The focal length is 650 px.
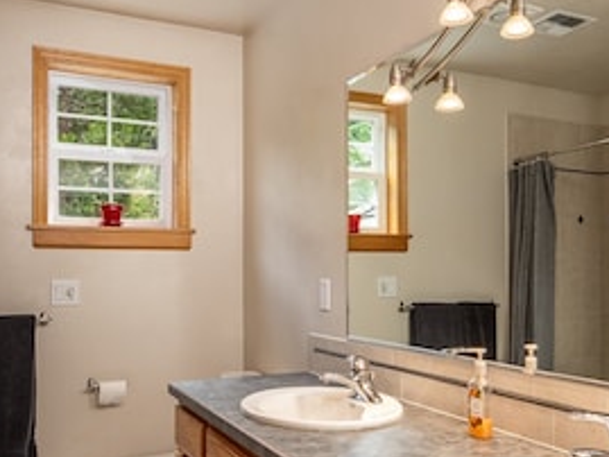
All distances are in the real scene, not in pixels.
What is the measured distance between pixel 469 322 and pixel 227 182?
1827mm

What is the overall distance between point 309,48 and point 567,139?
1438 millimetres

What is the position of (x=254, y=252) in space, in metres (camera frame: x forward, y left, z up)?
(3.23, 0.24, -0.13)

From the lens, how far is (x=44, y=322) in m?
2.95

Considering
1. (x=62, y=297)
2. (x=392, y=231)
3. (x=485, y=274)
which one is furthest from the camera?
(x=62, y=297)

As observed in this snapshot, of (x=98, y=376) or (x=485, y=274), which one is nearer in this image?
(x=485, y=274)

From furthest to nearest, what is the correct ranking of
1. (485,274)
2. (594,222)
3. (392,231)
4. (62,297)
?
(62,297)
(392,231)
(485,274)
(594,222)

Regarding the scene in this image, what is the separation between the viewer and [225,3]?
9.99ft

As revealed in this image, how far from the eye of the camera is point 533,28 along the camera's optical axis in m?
1.61

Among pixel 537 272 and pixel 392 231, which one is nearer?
pixel 537 272

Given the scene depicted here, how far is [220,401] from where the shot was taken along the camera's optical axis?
78.9 inches

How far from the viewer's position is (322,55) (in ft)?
8.62

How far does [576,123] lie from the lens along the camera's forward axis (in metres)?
1.53

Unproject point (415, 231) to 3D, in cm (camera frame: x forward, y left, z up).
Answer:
(208, -36, -2)

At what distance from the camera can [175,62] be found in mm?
3279

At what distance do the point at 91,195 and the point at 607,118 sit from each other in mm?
2411

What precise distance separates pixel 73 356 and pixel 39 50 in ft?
4.53

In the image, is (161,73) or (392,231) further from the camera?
(161,73)

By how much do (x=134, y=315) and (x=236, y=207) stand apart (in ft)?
2.42

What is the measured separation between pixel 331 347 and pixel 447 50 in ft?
3.91

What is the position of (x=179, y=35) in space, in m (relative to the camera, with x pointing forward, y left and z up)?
(3.29, 0.60, 0.94)

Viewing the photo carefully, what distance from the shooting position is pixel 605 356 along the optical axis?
1364mm

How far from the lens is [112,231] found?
3.08 meters
